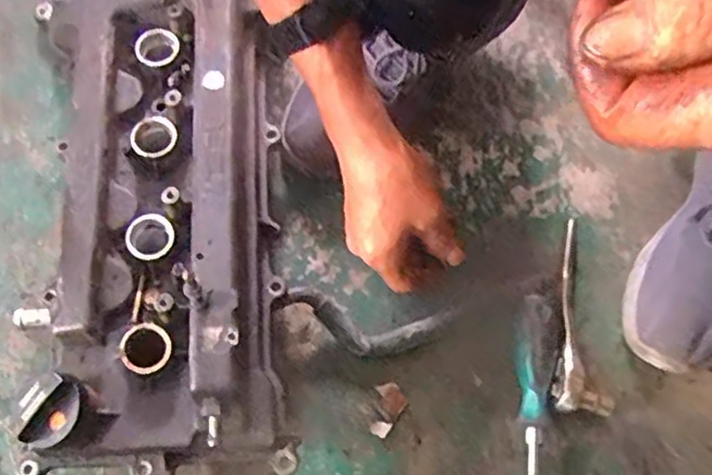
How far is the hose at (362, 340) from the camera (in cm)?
55.3
